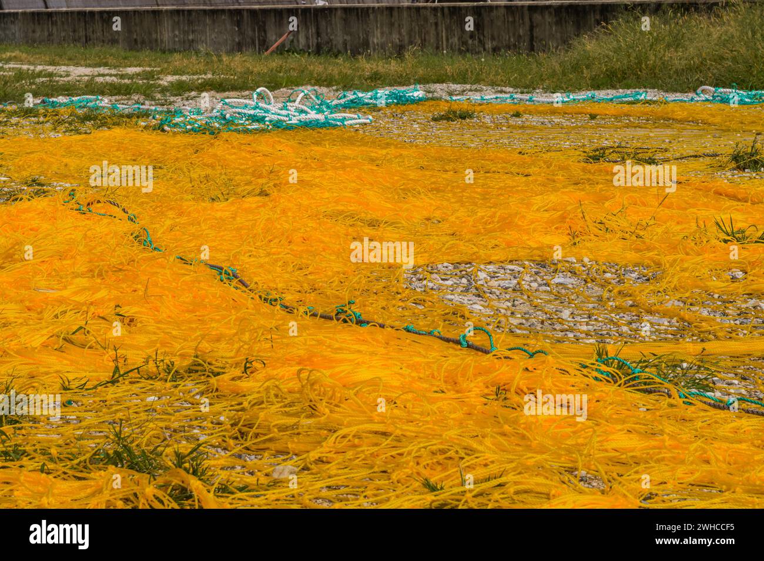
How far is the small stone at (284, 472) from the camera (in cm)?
309.4
